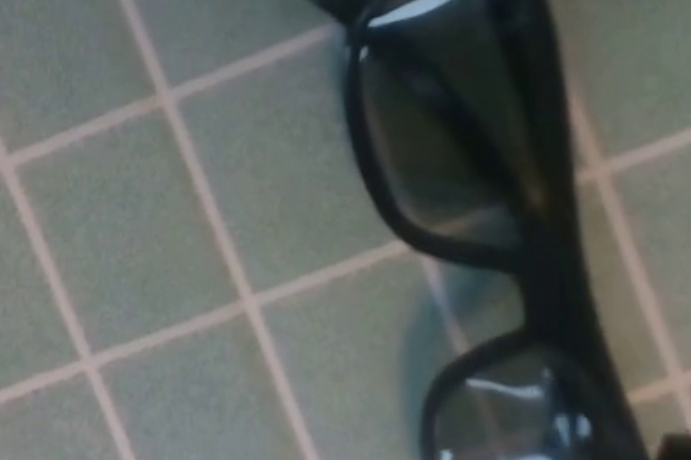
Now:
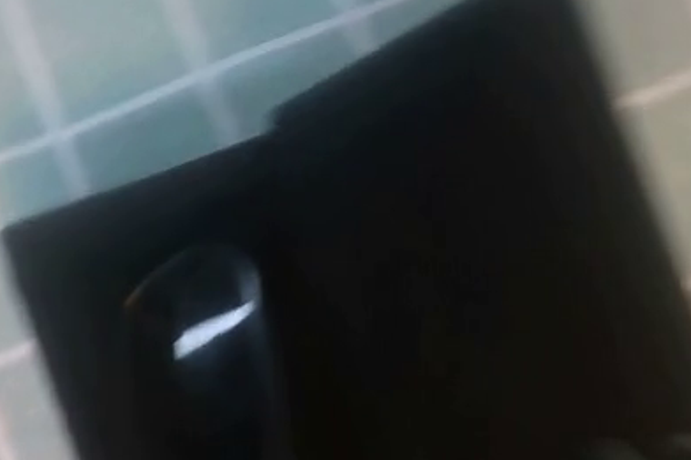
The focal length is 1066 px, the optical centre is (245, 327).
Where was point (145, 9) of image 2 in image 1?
out of view
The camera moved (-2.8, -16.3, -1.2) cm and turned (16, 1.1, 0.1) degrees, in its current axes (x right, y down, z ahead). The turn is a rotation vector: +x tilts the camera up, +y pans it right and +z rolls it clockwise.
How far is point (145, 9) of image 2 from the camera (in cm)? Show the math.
In image 1: out of view, so can't triangulate
Depth by eye ≈ 30.4 cm
